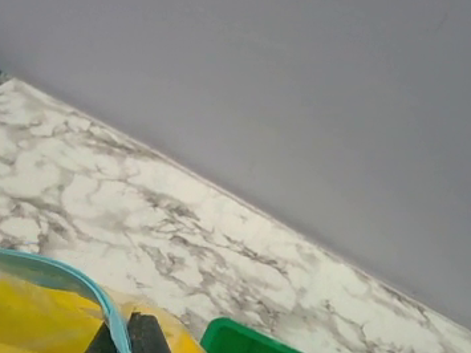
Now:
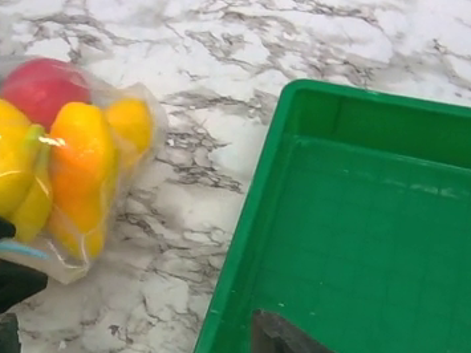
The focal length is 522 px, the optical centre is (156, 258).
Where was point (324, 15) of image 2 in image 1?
[249, 258]
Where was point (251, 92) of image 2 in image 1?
[183, 309]
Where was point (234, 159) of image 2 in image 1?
out of view
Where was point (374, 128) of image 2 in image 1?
out of view
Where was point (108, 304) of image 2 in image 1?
out of view
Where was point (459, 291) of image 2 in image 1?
out of view
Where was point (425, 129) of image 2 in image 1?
out of view
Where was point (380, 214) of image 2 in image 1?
out of view
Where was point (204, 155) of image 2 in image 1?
out of view
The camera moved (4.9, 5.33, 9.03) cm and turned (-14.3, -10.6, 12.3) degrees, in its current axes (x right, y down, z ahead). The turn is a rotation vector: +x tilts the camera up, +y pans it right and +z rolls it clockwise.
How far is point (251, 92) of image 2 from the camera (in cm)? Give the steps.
Match in image 1: (183, 309)
Lens distortion: small
Corrected for the turn = (183, 309) rotated by (14.3, 10.6, -12.3) degrees = (279, 160)
Parallax in y = 160 - 92 = 68 px
Pixels from centre = 160 - 258 = -98 px
Depth = (focal length · move down - pixels from centre · move ahead) / parallax = (522 · 5.33 - (-98) · 9.03) / 68 = (2782.26 - (-884.94)) / 68 = 3667.2 / 68 = 53.9 cm
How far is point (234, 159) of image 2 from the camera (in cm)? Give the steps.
Match in image 1: out of view, so can't triangulate
Depth by eye ≈ 49.8 cm
